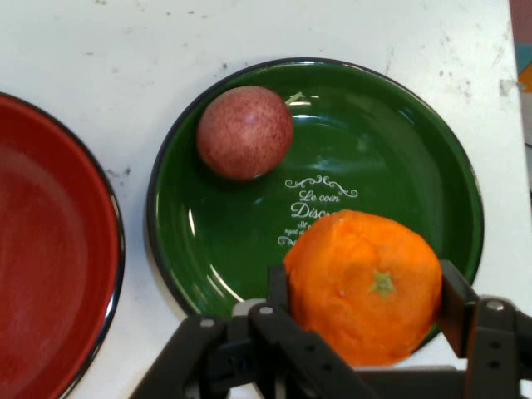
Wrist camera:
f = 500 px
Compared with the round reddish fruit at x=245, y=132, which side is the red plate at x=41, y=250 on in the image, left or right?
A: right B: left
B

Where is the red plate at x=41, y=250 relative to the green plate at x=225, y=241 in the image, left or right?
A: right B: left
B

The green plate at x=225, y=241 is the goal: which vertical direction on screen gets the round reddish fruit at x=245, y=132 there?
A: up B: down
B

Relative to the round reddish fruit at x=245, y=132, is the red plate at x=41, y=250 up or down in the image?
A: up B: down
B

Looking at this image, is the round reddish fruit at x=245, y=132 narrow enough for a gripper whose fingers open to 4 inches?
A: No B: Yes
B

